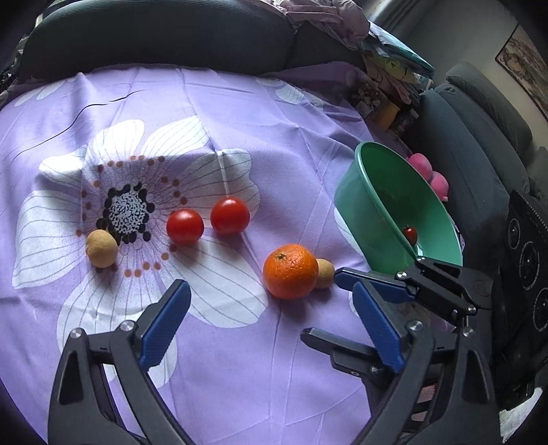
Planning a pinch grasp on the small red cherry tomato @ x=229, y=217: how wide is it (centimeters)? 3.2 centimetres.
Which is at less depth: the round green plastic bowl or the small tan round fruit @ x=101, y=248? The small tan round fruit.
